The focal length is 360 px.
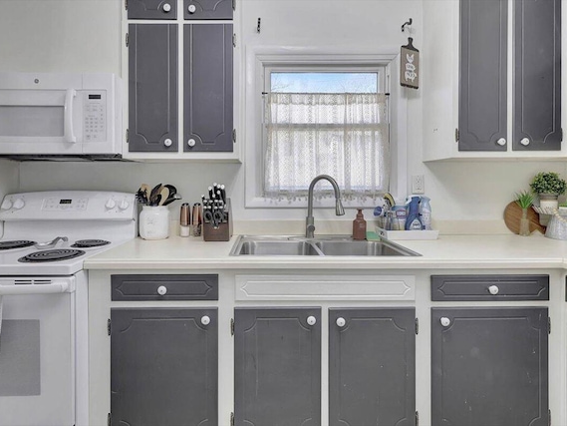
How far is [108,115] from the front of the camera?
5.66 ft

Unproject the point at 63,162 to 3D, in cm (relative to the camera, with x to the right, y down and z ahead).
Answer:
(-130, -30, 214)

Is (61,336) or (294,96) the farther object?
(294,96)

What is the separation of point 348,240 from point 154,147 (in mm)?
1171

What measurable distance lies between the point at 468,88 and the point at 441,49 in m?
0.27

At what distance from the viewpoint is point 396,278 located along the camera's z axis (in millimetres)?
1486

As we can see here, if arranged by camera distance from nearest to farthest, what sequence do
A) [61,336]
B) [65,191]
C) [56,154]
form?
[61,336]
[56,154]
[65,191]

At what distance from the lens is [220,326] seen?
1.49 metres

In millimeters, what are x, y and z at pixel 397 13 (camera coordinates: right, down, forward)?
(683, -1197, 2151)

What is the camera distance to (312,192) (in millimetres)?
2082

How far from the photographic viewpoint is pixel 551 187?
2058 millimetres

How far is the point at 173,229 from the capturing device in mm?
2157

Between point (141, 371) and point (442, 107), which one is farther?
point (442, 107)

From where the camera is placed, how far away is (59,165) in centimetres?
215

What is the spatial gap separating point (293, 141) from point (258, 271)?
0.97m

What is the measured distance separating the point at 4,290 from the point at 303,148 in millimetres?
1569

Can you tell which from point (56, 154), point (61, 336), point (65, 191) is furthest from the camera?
point (65, 191)

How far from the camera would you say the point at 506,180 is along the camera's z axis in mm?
2178

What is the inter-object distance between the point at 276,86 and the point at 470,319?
163 cm

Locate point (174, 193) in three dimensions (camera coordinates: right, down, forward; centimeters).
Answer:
(-63, -12, 210)

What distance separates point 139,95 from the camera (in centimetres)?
182

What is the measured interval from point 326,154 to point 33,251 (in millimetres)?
1579

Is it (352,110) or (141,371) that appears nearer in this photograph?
(141,371)
